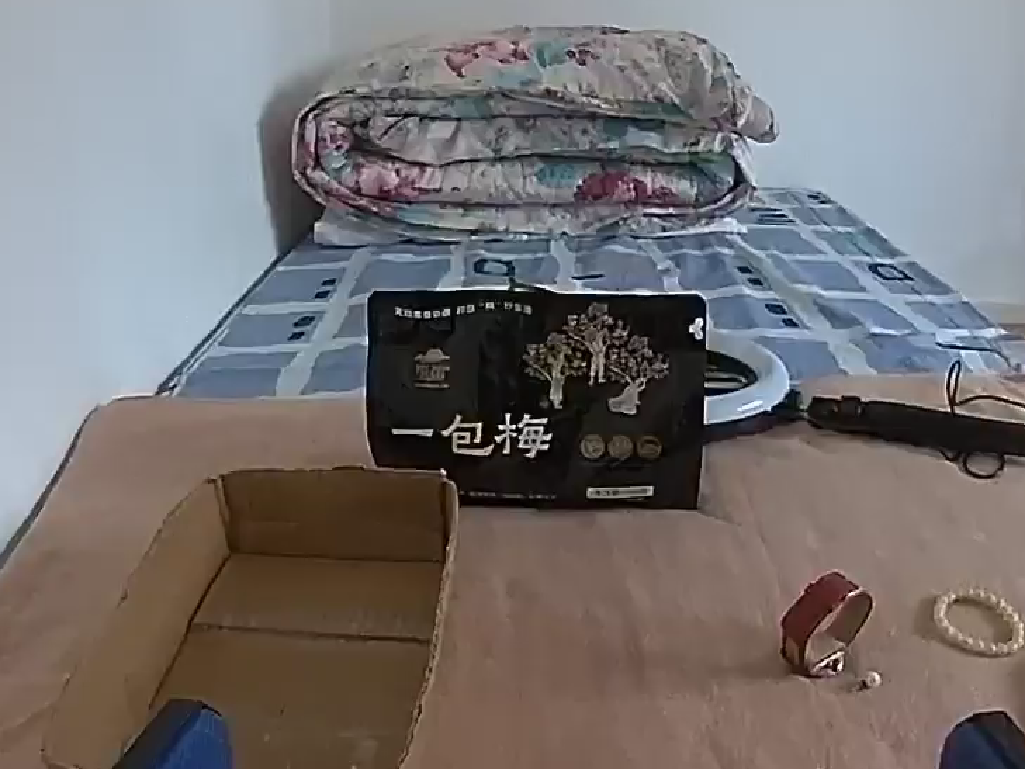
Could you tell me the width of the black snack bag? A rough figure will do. Maybe 0.15 m.
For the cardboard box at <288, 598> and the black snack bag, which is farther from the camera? Looks like the black snack bag.
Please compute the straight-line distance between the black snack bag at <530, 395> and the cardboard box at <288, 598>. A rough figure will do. ~0.21 m
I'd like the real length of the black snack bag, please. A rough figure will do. About 0.23 m.
